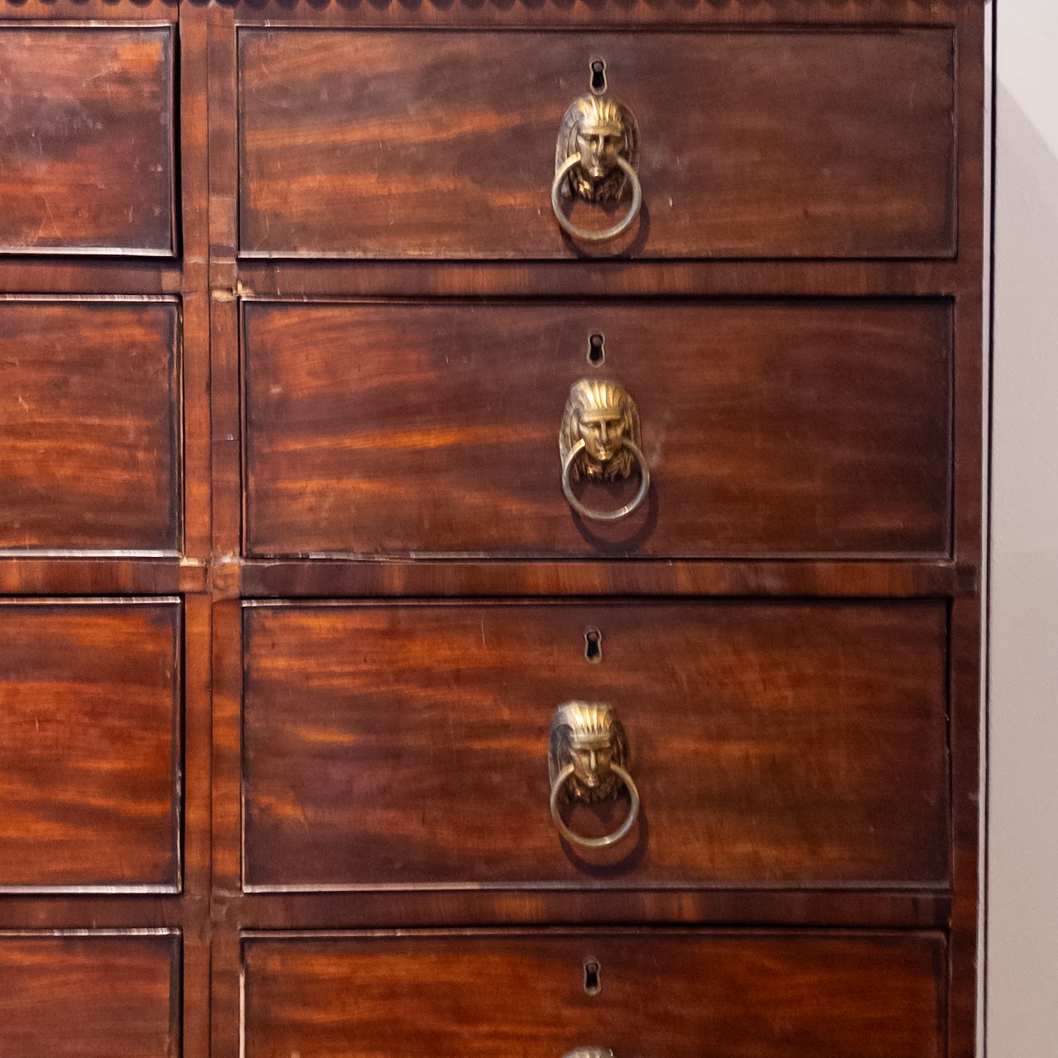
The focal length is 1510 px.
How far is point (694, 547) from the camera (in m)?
1.015
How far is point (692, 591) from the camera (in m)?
1.012
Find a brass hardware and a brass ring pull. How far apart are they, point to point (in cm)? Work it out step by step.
Brass hardware: pixel (597, 162), depth ≈ 98.4 cm
Brass ring pull: pixel (589, 766), depth ≈ 98.8 cm
Offset across the image ≈ 39.5 cm
Depth offset = 98.8 - 98.4 = 0.4 cm
Distance = √(offset across the image² + depth offset²) = √(39.5² + 0.4²) = 39.5 cm
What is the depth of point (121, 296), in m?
1.005
